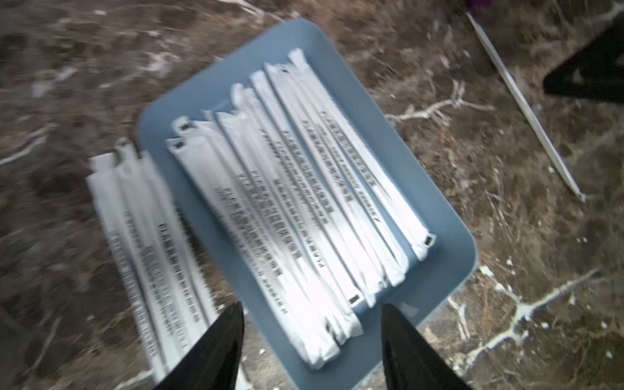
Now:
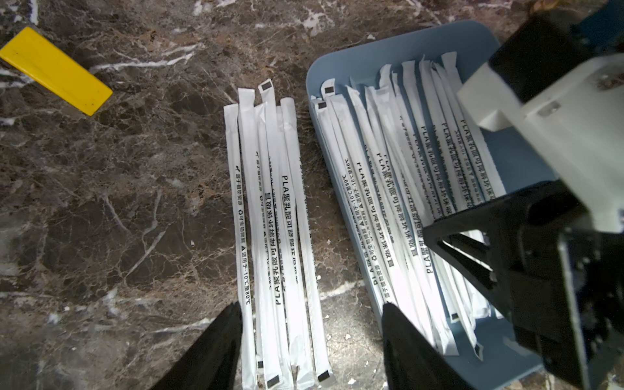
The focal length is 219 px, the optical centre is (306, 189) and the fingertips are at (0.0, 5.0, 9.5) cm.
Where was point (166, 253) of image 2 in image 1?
[67, 335]
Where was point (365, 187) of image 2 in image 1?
[238, 209]
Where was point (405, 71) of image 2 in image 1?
[256, 83]
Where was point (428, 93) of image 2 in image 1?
[284, 96]
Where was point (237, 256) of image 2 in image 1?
[134, 315]
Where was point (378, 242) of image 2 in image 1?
[262, 257]
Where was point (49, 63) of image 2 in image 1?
out of view
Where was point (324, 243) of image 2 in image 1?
[219, 273]
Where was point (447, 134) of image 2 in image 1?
[310, 130]
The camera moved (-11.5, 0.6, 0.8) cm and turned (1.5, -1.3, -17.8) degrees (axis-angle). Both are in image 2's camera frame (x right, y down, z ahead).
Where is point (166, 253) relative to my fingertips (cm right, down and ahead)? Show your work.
In image 1: (67, 335)
Lens distortion: small
Without the rotation = (67, 335) rotated by (-1.5, 1.3, 17.8) degrees = (41, 260)
Shift in x = 41 - 166 = -125 px
Pixels from centre = 41 - 306 = -265 px
Depth = (focal length * move right - pixels from centre * move ahead) / shift = (219 * (-11.5) - (-265) * 0.8) / (-125) = (-2518.5 - (-212)) / (-125) = -2306.5 / (-125) = 18.5 cm
Right of the camera: about -11.8 cm
Down from the camera: about 5.0 cm
Offset = (right, down, depth) - fingertips = (-11.8, 5.0, 18.5) - (0.0, 5.0, 9.5) = (-11.8, 0.0, 9.0) cm
Would the fingertips close on that exact spot? no
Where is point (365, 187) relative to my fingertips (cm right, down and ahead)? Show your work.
In image 1: (238, 209)
Lens distortion: small
Without the rotation = (238, 209) rotated by (-1.5, 1.3, 17.8) degrees = (240, 194)
Shift in x = 240 - 365 = -125 px
Pixels from centre = 240 - 306 = -66 px
Depth = (focal length * move right - pixels from centre * move ahead) / shift = (219 * (-11.5) - (-66) * 0.8) / (-125) = (-2518.5 - (-52.8)) / (-125) = -2465.7 / (-125) = 19.7 cm
Right of the camera = (x - centre x) * depth / focal length = (365 - 306) * 19.7 / 219 = 5.3 cm
Down from the camera = (y - centre y) * depth / focal length = (187 - 189) * 19.7 / 219 = -0.2 cm
Offset = (right, down, depth) - fingertips = (5.3, -0.2, 19.7) - (0.0, 5.0, 9.5) = (5.3, -5.2, 10.2) cm
Would the fingertips close on that exact spot? no
